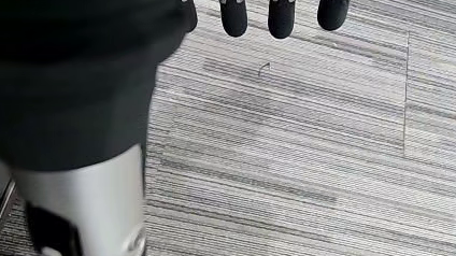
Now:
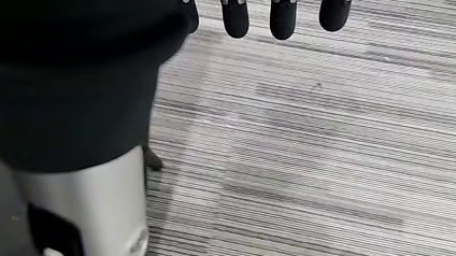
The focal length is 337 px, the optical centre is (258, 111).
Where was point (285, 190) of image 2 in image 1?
[226, 168]
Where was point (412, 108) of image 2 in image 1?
[353, 93]
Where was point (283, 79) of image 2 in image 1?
[232, 56]
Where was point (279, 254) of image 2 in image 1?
[213, 229]
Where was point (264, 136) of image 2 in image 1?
[208, 112]
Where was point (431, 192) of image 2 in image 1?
[363, 173]
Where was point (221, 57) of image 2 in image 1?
hidden
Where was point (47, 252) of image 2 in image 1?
on the gripper
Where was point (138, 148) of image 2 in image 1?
on the gripper
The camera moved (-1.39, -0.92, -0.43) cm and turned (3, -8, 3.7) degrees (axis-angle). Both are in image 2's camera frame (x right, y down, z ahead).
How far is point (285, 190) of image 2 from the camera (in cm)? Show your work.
Match in image 1: (226, 168)
Lens distortion: small
Without the rotation = (226, 168) rotated by (-3, 8, -3.7) degrees = (277, 187)
Shift in x = 277 - 285 = -8 px, too small to triangulate
Depth by eye: about 58.7 cm
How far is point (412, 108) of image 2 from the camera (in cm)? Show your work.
Match in image 1: (353, 93)
Lens distortion: small
Without the rotation = (353, 93) rotated by (-3, 8, -3.7) degrees = (405, 102)
Shift in x = 405 - 412 = -7 px, too small to triangulate
Depth by eye: about 64.7 cm
